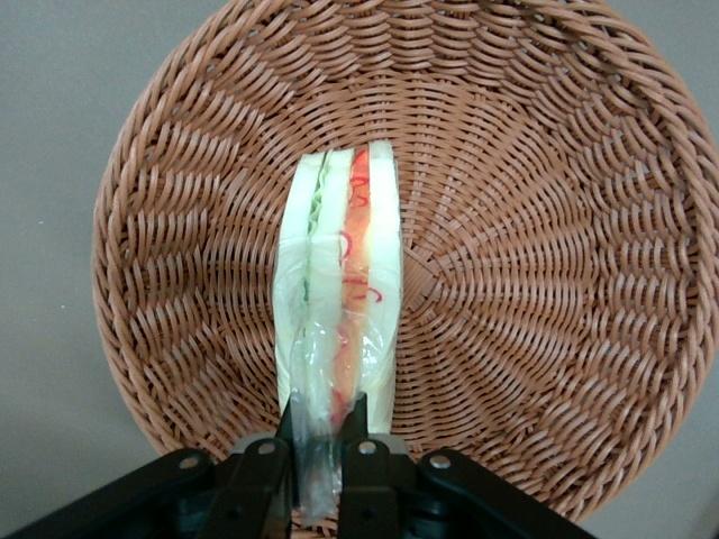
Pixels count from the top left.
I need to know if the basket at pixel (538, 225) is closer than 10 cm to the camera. no
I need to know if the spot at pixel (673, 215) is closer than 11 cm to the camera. no
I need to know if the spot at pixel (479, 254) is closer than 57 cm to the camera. yes
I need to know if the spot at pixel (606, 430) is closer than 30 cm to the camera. yes
